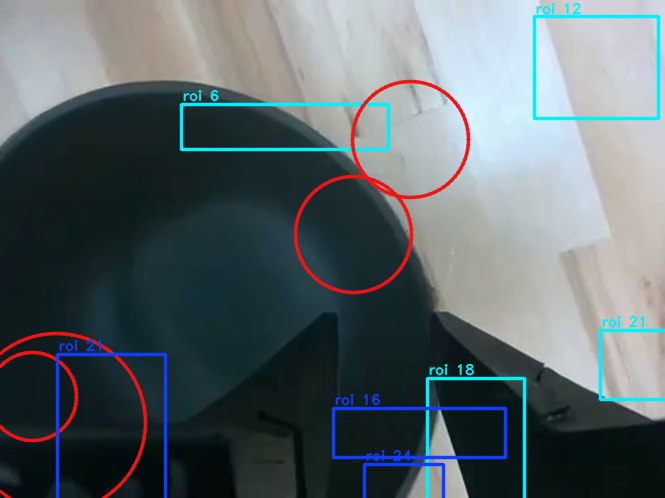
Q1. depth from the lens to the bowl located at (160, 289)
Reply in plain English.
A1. It's roughly 0.19 m from the lens.

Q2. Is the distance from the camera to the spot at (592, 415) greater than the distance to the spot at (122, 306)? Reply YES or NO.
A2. NO

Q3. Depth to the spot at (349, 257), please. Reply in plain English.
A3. About 0.18 m from the camera.

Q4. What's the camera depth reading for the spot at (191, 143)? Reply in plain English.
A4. The camera is 0.17 m from the spot at (191, 143).

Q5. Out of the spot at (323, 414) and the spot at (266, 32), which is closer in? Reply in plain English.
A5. It looks like the spot at (323, 414) is nearer.

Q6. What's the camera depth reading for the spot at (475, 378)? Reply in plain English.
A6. Maybe 0.08 m.

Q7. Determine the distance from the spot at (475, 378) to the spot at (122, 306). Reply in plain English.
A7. My estimate is 0.16 m.

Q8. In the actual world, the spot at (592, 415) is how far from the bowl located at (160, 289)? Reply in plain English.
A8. They're about 0.17 m apart.

